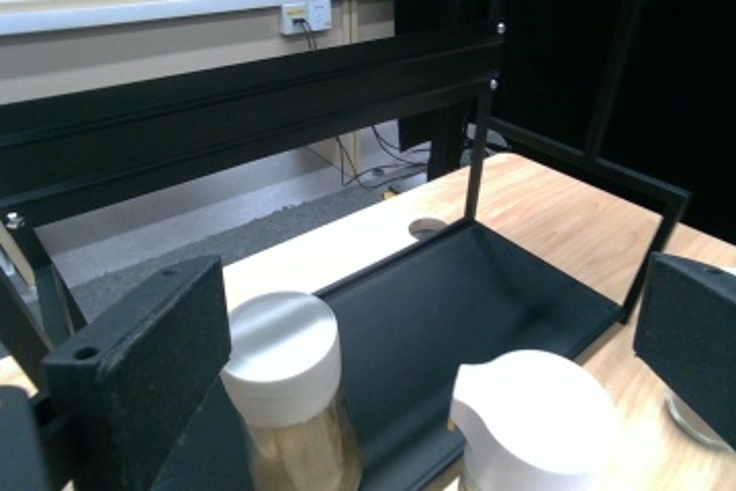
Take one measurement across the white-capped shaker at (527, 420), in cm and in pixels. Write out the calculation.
True span: about 6.6 cm
Edge pixels: (452, 420), (616, 420)
Span in pixels = 616 - 452 = 164 px
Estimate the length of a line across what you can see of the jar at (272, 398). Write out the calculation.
True span: about 4.8 cm
Edge pixels: (234, 405), (339, 387)
Span in pixels = sqrt((339 - 234)^2 + (405 - 387)^2) = 107 px
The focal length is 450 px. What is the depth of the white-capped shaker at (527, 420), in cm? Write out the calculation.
Distance = focal length * true span / span in pixels = 450 * 6.6 / 164 = 18.1 cm
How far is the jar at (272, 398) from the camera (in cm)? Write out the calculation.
Distance = focal length * true span / span in pixels = 450 * 4.8 / 107 = 20.2 cm
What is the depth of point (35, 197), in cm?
23.8
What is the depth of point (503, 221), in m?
0.518
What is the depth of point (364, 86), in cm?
32.3
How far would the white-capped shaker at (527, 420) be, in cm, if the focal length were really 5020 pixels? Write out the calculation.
Distance = focal length * true span / span in pixels = 5020 * 6.6 / 164 = 202.0 cm
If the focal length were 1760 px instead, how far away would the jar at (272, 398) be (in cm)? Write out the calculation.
Distance = focal length * true span / span in pixels = 1760 * 4.8 / 107 = 79.0 cm
